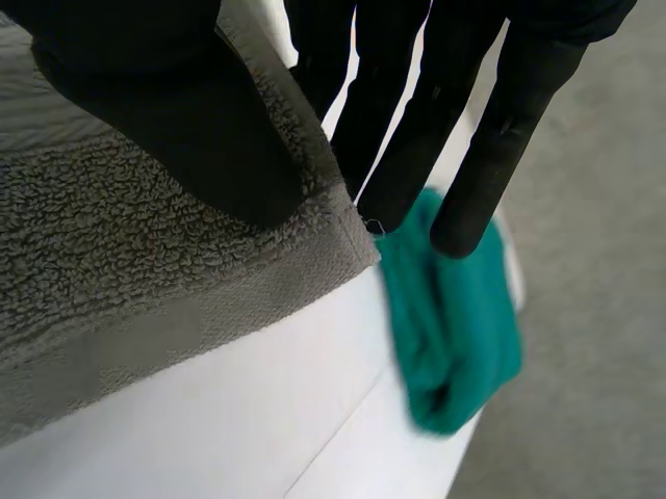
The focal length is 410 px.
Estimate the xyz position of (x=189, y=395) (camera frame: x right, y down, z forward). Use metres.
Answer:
(-0.063, 0.067, 0.183)

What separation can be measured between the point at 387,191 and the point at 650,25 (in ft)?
1.839

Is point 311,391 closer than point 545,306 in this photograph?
Yes

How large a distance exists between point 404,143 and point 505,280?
0.335 meters

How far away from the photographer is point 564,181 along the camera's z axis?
58.3 cm

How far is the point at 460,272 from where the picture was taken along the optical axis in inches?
11.34

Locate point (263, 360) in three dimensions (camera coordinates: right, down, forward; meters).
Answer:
(-0.035, 0.062, 0.221)

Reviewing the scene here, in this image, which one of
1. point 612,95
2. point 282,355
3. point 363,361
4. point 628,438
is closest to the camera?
point 282,355

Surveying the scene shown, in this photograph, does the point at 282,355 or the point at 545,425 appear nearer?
the point at 282,355

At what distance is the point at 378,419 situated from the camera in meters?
0.287

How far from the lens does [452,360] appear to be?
0.965ft

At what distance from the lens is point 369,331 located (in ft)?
0.983

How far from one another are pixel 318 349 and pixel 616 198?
1.687ft

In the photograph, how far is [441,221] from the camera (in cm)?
12.6

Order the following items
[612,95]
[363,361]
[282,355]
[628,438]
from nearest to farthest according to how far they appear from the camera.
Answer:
[282,355], [363,361], [612,95], [628,438]

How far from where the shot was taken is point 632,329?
597 millimetres

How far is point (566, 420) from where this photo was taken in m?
0.700

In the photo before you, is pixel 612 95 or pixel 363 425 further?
pixel 612 95

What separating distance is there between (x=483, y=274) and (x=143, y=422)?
11.16 inches

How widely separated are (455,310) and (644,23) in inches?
18.32

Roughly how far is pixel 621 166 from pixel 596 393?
0.366m

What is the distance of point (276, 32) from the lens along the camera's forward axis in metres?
0.287

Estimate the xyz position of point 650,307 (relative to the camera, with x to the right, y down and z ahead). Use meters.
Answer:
(0.455, 0.087, 0.575)
